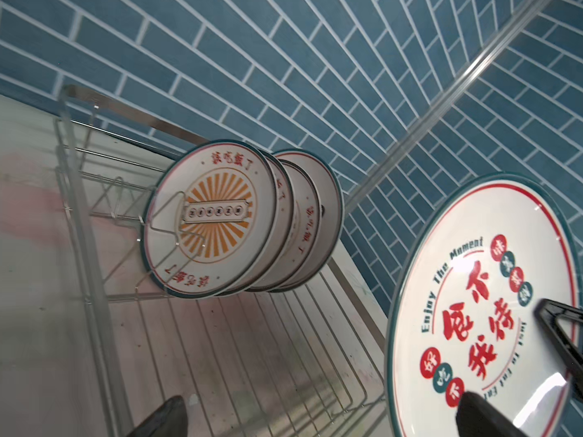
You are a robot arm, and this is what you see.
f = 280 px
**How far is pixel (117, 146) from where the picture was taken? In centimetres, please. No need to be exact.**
48cm.

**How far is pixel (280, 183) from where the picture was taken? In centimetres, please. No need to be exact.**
32cm.

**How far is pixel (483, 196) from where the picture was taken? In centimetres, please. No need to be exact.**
16cm.

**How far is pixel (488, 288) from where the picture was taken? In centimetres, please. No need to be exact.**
17cm.

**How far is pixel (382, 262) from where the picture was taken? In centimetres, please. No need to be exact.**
80cm.

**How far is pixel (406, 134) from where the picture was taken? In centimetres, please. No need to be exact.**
80cm.

